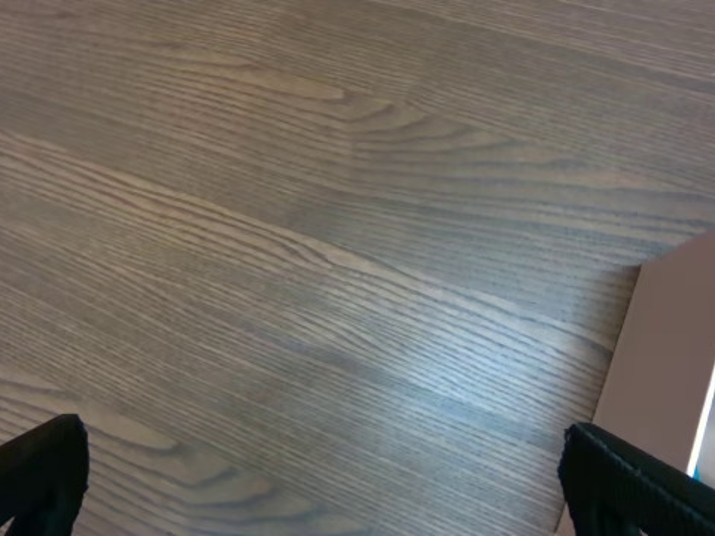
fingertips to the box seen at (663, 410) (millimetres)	214
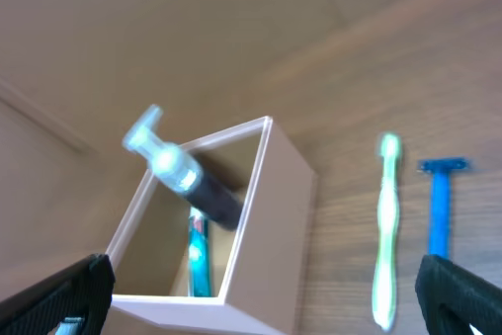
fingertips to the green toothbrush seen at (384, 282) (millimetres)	208
